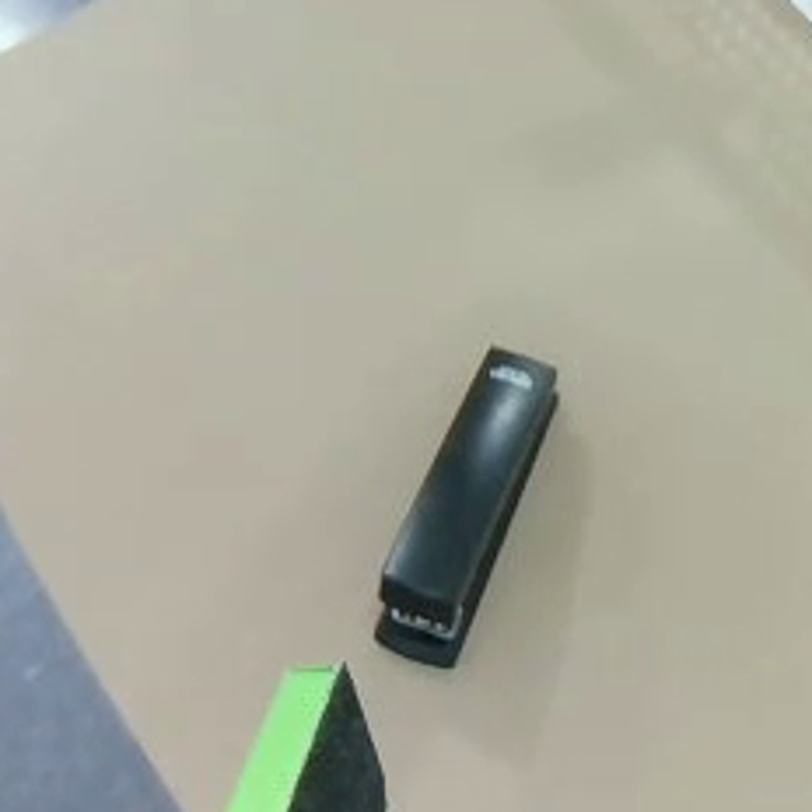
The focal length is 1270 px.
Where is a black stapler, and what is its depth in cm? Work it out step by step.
Position in the image: (470, 509)
Opposite edges: (403, 656), (522, 353)
Apparent size = √((522 − 403)² + (656 − 353)²) = 326 px
Real size ≈ 12.2 cm
Depth = focal length × real size / apparent size = 1270 × 12.2 / 326 = 47.5 cm
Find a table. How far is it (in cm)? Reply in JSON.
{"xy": [166, 260], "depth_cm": 53.3}
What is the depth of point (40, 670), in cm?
130.8
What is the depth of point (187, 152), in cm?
55.9
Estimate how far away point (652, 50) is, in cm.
60.4
